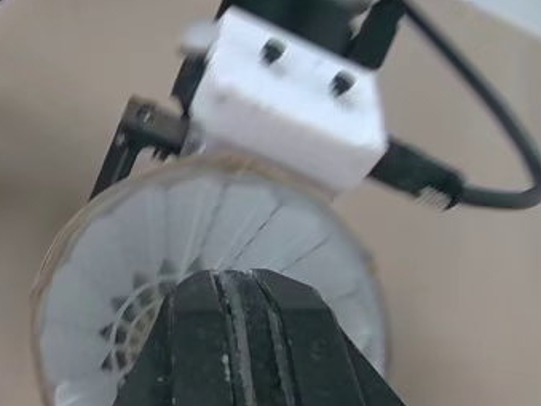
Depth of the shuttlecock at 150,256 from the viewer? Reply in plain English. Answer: The camera is separated from the shuttlecock at 150,256 by 120 millimetres.
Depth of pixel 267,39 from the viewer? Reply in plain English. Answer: The camera is separated from pixel 267,39 by 160 millimetres.
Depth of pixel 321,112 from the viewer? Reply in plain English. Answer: The camera is separated from pixel 321,112 by 146 millimetres.
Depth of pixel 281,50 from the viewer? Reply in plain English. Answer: The camera is separated from pixel 281,50 by 157 millimetres.
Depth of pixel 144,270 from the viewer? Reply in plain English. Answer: The camera is separated from pixel 144,270 by 120 millimetres.
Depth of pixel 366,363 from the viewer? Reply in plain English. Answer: The camera is separated from pixel 366,363 by 72 millimetres.
